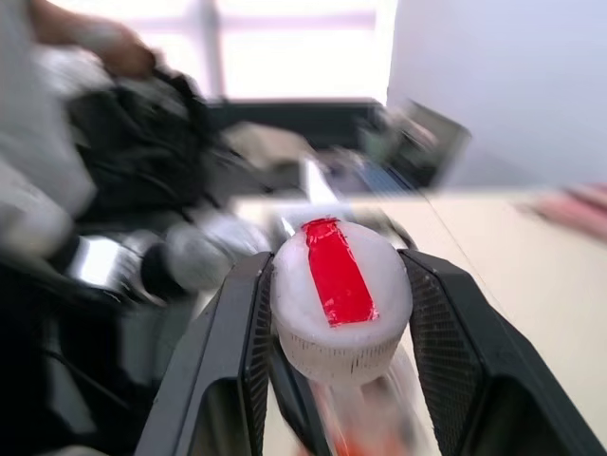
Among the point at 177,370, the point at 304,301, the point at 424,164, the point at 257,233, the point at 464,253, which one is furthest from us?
the point at 424,164

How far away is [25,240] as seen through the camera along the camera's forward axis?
29.6 centimetres

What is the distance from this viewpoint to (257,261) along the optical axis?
0.087 metres

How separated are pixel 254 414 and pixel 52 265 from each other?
33.0cm

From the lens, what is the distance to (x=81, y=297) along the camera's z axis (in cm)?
32.9

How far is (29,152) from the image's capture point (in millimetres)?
502

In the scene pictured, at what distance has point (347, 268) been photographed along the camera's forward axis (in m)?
0.086

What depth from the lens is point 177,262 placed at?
0.315 m

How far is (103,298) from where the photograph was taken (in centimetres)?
32.5

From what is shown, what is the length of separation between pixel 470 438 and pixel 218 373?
45 millimetres

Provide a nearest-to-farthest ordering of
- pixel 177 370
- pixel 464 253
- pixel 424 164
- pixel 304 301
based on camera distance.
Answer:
pixel 177 370
pixel 304 301
pixel 464 253
pixel 424 164

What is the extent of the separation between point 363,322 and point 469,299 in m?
0.022

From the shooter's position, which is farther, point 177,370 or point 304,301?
point 304,301

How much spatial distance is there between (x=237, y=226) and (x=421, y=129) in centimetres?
95.7

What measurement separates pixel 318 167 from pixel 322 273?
1234mm

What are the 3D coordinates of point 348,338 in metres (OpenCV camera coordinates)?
(0.010, 0.023, 0.079)

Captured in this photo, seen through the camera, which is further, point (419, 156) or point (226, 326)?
point (419, 156)

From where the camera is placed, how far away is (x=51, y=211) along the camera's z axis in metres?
0.315

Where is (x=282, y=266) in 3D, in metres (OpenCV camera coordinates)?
(-0.004, 0.009, 0.092)

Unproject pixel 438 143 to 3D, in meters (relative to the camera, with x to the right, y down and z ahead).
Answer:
(0.388, -0.232, 1.037)

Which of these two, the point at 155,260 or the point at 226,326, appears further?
the point at 155,260

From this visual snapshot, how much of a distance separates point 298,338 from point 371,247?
28mm

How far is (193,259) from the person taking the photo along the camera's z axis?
1.024ft
